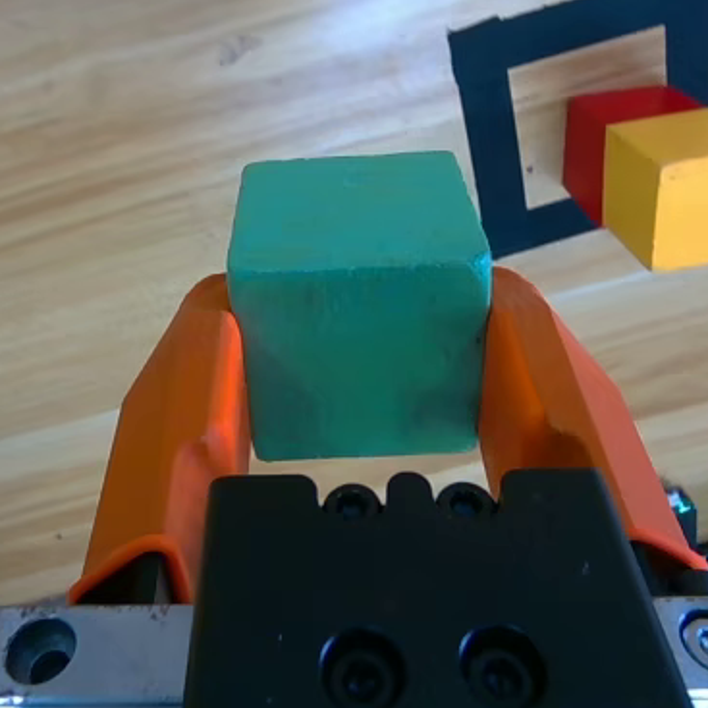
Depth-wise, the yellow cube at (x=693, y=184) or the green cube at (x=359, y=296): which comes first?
the green cube

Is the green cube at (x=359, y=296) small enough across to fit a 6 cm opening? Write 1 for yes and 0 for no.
1

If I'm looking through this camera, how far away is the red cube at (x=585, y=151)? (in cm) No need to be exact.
29 cm

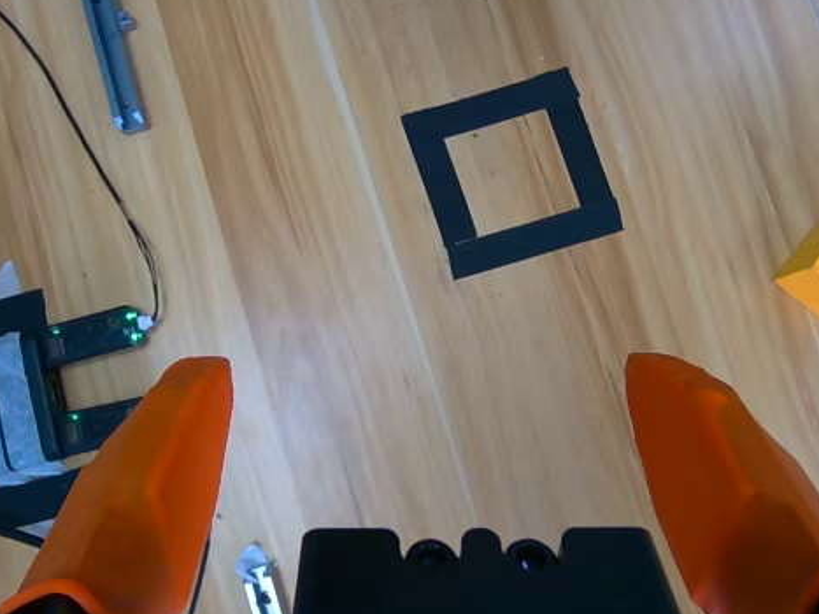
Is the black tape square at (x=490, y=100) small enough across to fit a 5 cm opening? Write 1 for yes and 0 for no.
0

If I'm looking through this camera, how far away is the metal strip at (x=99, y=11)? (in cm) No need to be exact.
39 cm

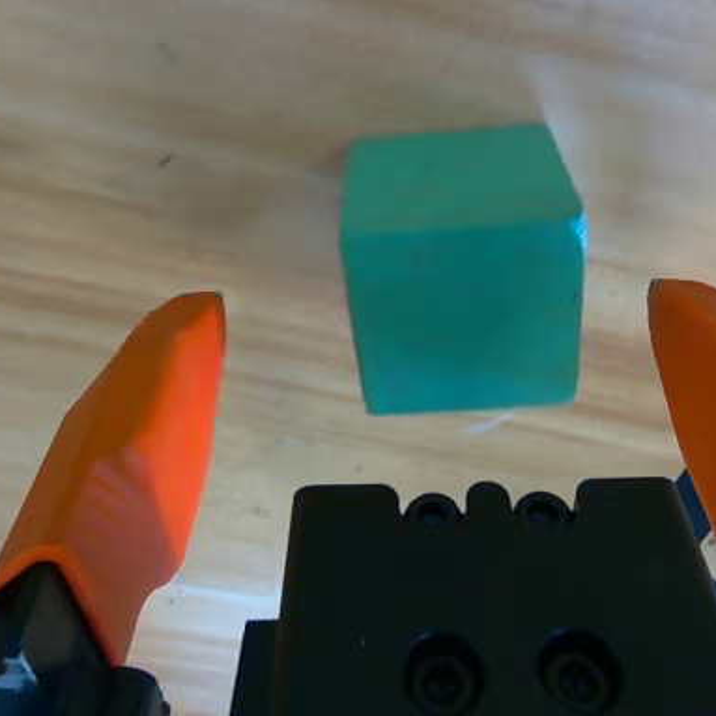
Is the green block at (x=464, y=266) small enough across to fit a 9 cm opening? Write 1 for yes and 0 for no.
1

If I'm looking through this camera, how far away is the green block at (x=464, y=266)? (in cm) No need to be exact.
12 cm

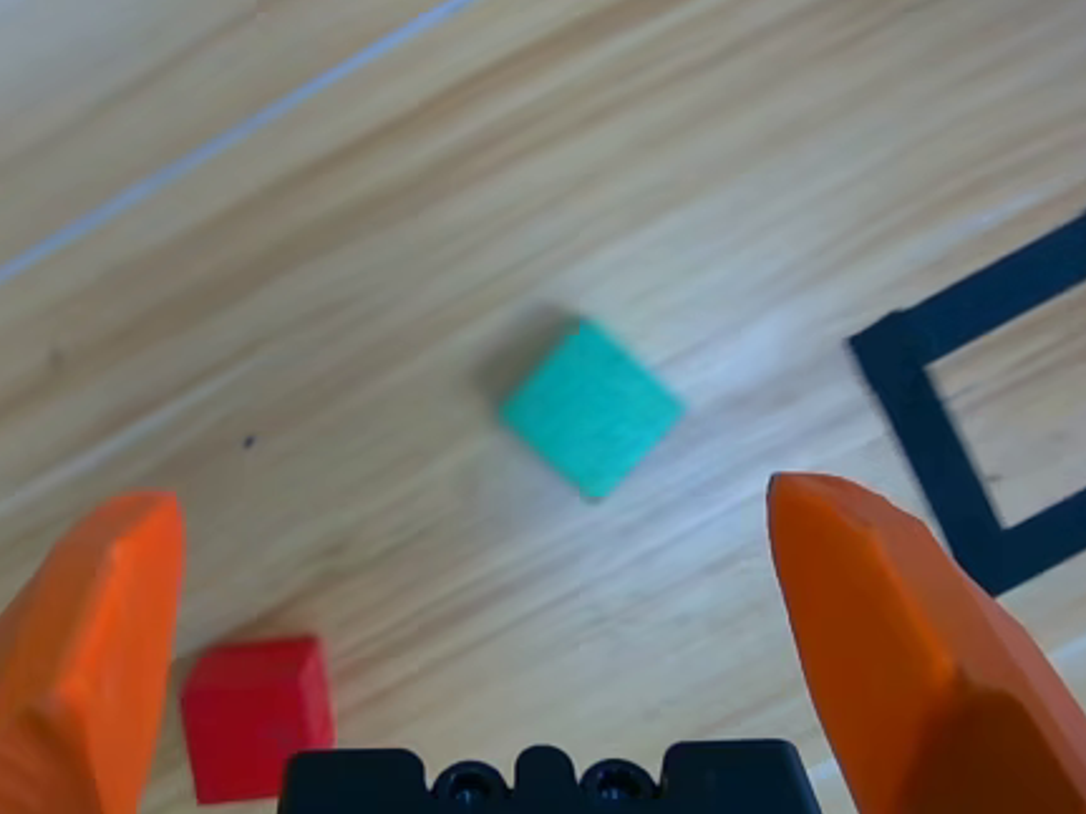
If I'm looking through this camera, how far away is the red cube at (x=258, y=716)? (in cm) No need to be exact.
31 cm

